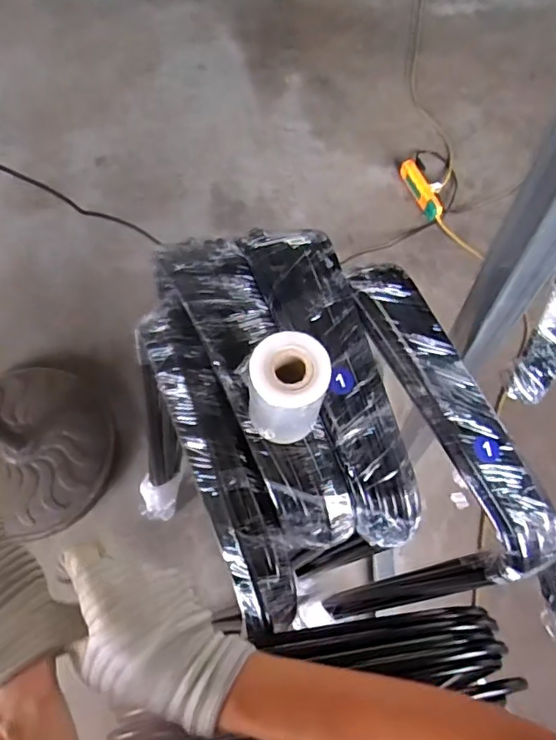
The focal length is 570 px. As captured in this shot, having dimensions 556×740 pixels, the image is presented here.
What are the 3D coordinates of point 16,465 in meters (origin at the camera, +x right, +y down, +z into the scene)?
(-0.585, 0.214, 1.282)

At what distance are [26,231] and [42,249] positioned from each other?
0.069 metres

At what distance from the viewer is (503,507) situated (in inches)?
19.27

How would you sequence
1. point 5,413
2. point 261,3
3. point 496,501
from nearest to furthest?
point 496,501 → point 5,413 → point 261,3

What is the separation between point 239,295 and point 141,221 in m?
1.204

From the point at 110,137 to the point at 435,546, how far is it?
157.9cm

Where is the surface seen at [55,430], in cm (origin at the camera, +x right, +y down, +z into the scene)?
(-51.7, 14.0, 133.1)

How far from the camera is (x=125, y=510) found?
4.353 feet

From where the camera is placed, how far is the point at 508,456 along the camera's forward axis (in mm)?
505

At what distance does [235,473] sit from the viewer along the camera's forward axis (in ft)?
1.657

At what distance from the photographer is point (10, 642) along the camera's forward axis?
35.1 centimetres

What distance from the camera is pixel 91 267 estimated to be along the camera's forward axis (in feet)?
5.363

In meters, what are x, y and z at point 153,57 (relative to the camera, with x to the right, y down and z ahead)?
(-0.404, -1.019, 1.887)

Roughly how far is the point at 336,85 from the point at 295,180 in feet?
0.934

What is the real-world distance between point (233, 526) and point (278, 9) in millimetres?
2003

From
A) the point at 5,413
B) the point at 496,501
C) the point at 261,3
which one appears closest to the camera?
the point at 496,501

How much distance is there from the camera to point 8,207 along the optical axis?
169.1 centimetres

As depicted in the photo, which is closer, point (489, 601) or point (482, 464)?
point (482, 464)

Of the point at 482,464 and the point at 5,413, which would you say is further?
the point at 5,413

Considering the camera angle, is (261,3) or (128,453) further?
(261,3)

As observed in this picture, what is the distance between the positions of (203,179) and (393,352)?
1287 millimetres

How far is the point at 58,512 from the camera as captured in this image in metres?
1.278

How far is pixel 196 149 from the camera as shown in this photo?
166.8 centimetres
